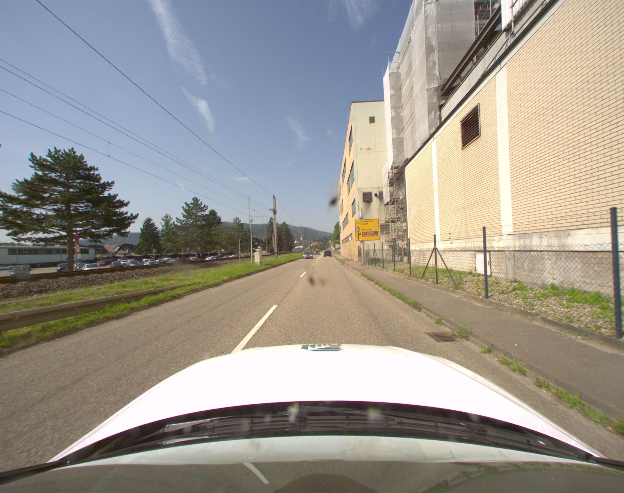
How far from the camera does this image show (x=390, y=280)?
11550 millimetres

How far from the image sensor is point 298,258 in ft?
163

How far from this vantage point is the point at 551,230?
6.25 meters

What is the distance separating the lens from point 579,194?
5512 mm

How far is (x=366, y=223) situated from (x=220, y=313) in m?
18.5

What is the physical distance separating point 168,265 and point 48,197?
17978 mm

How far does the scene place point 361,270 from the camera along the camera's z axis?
1786cm

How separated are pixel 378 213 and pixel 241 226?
2014 inches

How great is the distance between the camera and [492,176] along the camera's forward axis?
8.47 meters

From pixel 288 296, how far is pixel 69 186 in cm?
2782

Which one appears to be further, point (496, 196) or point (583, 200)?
point (496, 196)

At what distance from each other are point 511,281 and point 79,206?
110 feet

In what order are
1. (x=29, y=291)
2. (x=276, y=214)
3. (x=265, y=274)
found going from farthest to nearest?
(x=276, y=214)
(x=265, y=274)
(x=29, y=291)

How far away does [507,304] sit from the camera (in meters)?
5.49

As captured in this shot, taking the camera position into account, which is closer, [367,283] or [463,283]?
[463,283]

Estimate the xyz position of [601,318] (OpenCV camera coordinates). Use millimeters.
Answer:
(4882, 1192, 4046)

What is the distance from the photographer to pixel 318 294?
894 centimetres

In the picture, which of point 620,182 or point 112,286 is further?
point 112,286

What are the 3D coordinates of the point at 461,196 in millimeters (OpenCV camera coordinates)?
(6388, -2114, 10435)

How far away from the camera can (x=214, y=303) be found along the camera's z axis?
7.90 metres

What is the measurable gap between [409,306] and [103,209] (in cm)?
2841

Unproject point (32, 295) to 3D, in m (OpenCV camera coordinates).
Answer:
(-8.72, 1.50, 7.96)

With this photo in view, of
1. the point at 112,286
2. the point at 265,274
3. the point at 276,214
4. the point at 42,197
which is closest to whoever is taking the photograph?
the point at 112,286
